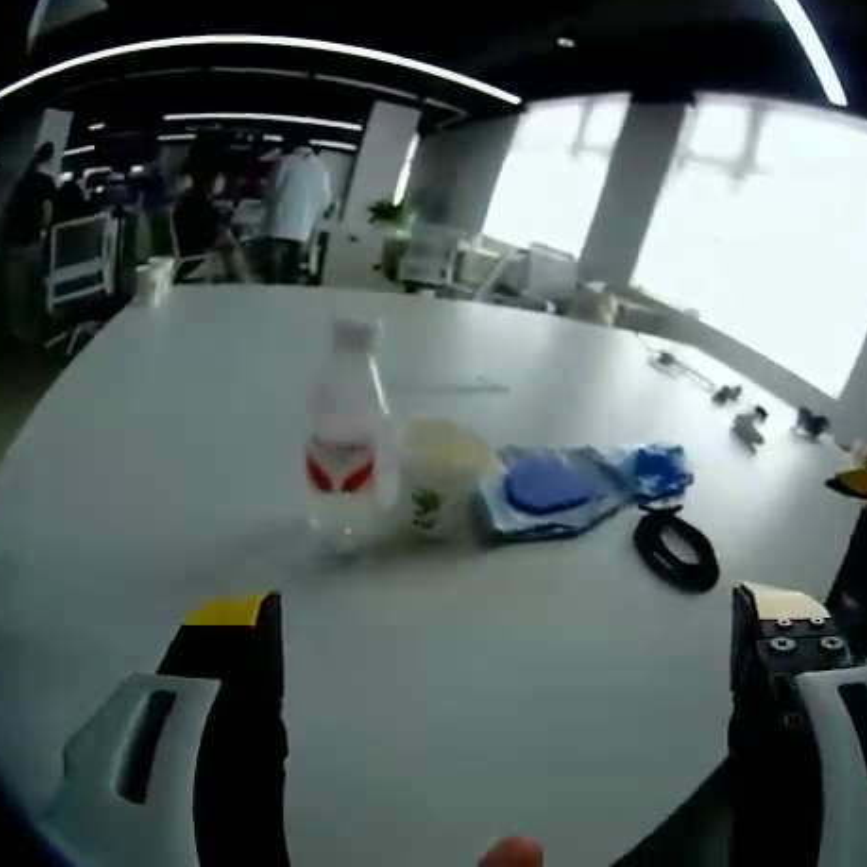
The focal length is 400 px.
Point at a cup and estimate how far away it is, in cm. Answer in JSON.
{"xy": [446, 459], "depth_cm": 30.3}
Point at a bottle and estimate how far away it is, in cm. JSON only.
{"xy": [350, 414], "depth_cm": 23.3}
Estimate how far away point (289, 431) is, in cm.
39.8
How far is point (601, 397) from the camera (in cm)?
75.7
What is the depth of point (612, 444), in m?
0.590
